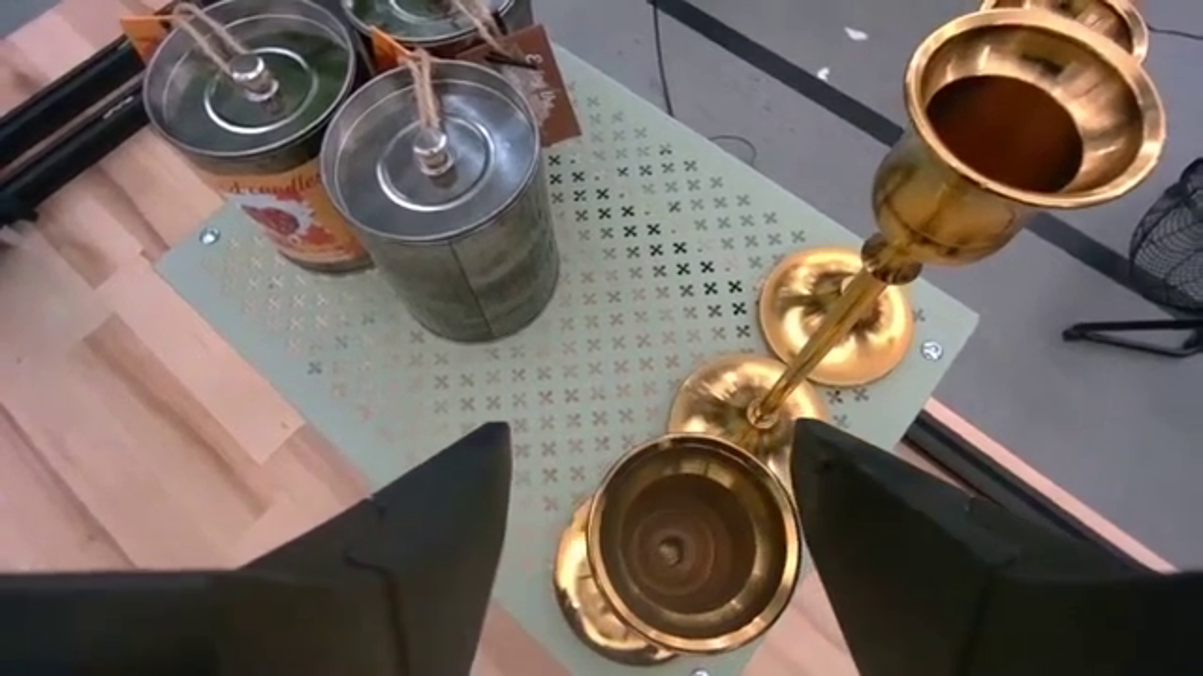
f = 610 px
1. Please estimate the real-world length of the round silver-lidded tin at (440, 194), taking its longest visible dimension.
A ruler laid along the round silver-lidded tin at (440, 194) would read about 11.3 centimetres.
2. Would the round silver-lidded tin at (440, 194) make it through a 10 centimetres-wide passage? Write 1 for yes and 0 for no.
1
